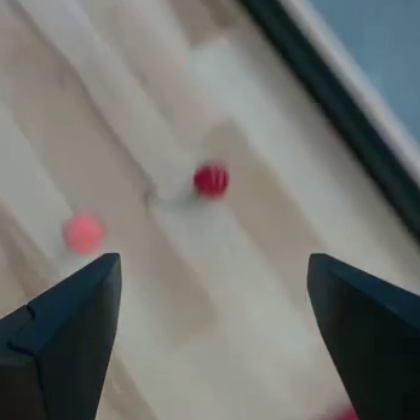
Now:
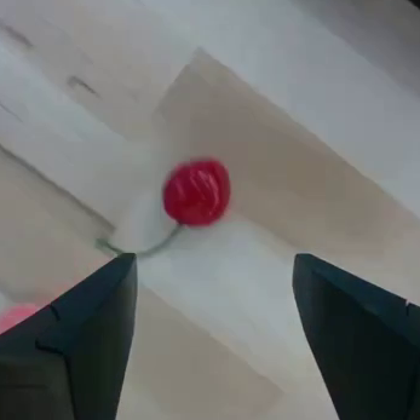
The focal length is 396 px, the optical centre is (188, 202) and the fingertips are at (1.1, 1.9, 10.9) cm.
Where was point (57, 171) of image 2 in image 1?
[136, 147]
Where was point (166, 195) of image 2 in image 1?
[198, 173]
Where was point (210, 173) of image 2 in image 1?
[224, 170]
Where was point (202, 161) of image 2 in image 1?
[220, 167]
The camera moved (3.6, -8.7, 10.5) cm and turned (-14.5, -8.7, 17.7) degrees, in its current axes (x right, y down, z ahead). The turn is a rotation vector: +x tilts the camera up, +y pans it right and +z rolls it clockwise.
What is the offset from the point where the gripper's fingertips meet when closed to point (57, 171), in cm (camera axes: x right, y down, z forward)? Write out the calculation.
In image 1: (136, 147)
Lens distortion: small
With the camera's turn undone = (136, 147) rotated by (14.5, 8.7, -17.7) degrees = (163, 52)
Disparity in y = 52 - 171 = -119 px
Pixels from centre = 52 - 202 = -150 px
Depth = (focal length * move down - pixels from centre * move ahead) / disparity = (396 * (-8.7) - (-150) * 10.5) / (-119) = (-3445.2 - (-1575)) / (-119) = -1870.2 / (-119) = 15.7 cm
Right of the camera = (x - centre x) * depth / focal length = (57 - 188) * 15.7 / 396 = -5.2 cm
Down from the camera = (y - centre y) * depth / focal length = (171 - 202) * 15.7 / 396 = -1.2 cm
Offset = (right, down, depth) - fingertips = (-5.2, -1.2, 15.7) - (1.1, 1.9, 10.9) = (-6.3, -3.1, 4.8) cm
Between the fingers? no
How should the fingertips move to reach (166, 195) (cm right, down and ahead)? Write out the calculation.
In image 1: (198, 173)
Lens distortion: small
With the camera's turn undone = (198, 173) rotated by (14.5, 8.7, -17.7) degrees = (234, 57)
Disparity in y = 57 - 195 = -138 px
Pixels from centre = 57 - 202 = -145 px
Depth = (focal length * move down - pixels from centre * move ahead) / disparity = (396 * (-8.7) - (-145) * 10.5) / (-138) = (-3445.2 - (-1522.5)) / (-138) = -1922.7 / (-138) = 13.9 cm
Right of the camera = (x - centre x) * depth / focal length = (166 - 188) * 13.9 / 396 = -0.8 cm
Down from the camera = (y - centre y) * depth / focal length = (195 - 202) * 13.9 / 396 = -0.2 cm
Offset = (right, down, depth) - fingertips = (-0.8, -0.2, 13.9) - (1.1, 1.9, 10.9) = (-1.9, -2.1, 3.0) cm
Between the fingers? no
